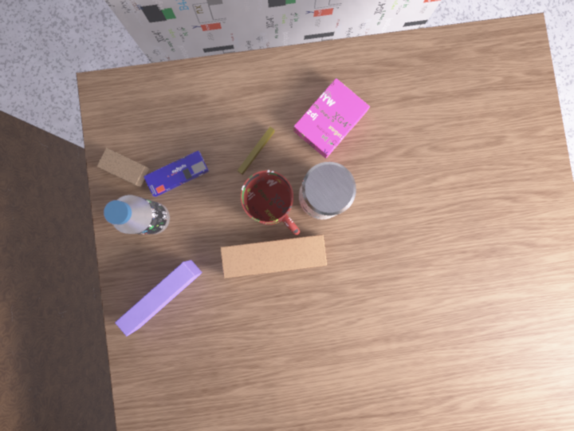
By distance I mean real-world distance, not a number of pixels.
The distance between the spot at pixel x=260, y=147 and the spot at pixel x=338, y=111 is 14 centimetres.
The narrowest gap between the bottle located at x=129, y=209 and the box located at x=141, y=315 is 7 centimetres.
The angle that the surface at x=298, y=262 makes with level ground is 0 degrees.
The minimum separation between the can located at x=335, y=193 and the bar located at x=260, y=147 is 9 centimetres.
